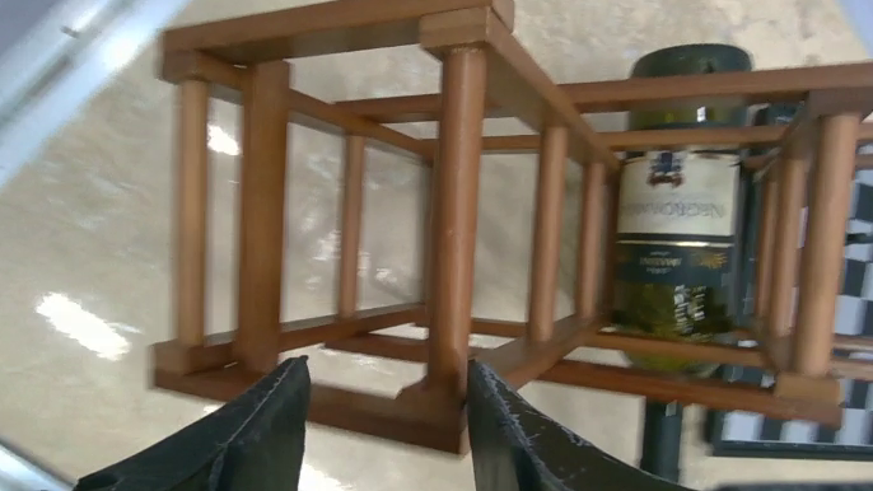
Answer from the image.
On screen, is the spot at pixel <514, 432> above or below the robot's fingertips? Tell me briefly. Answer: In the frame, the spot at pixel <514, 432> is below the robot's fingertips.
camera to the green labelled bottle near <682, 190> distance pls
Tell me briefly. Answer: It's 33 centimeters away.
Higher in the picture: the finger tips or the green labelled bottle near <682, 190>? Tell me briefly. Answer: The green labelled bottle near <682, 190> is higher in the picture.
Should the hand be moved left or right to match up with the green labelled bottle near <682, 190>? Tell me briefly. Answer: Confirmed: right.
